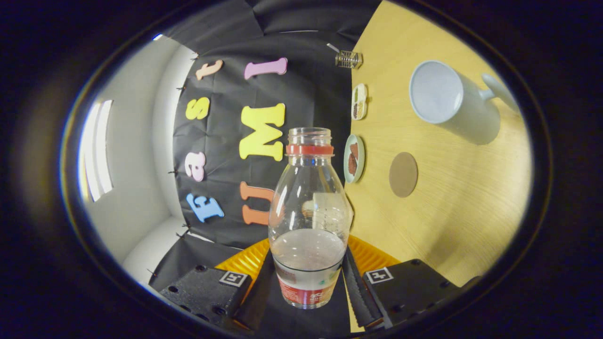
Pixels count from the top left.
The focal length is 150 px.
Query: How far is the spot at pixel (x=300, y=223) from me, looking through this camera (millimetres)? Leave out the unit.
Result: 88
Query: Does the spot at pixel (x=207, y=134) or the spot at pixel (x=280, y=205) sit farther from the camera?
Result: spot at pixel (x=207, y=134)
Query: How much farther away does the spot at pixel (x=190, y=137) sit than the spot at pixel (x=311, y=278) (millimetres)? Leave out the unit.
Result: 795
Query: Report the depth value at the spot at pixel (x=316, y=245). (in millimetres) Leave out the unit.
Result: 87
Query: How far does the spot at pixel (x=408, y=151) lie from the point of view of this shot (millimetres)? Leave out the unit.
Result: 253
